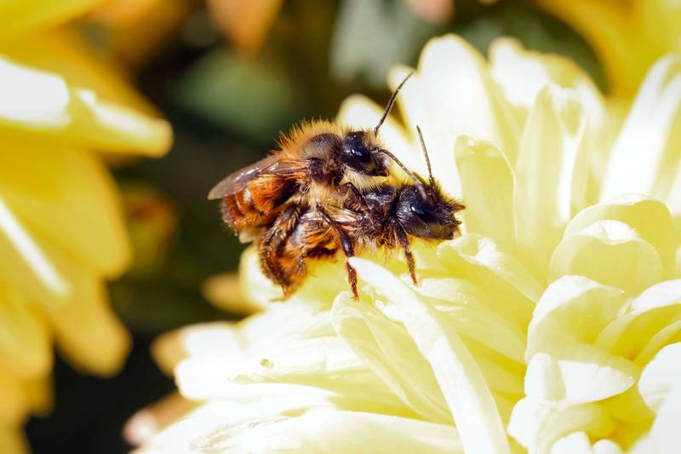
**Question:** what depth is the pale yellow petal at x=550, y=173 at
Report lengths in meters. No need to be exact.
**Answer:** around 0.09 m

